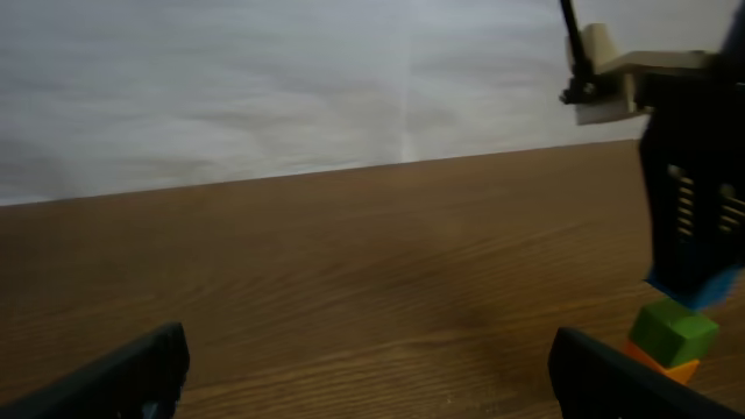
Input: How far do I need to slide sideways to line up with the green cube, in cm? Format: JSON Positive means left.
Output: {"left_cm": -17.9}
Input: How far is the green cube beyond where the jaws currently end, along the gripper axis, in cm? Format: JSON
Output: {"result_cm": 10.9}
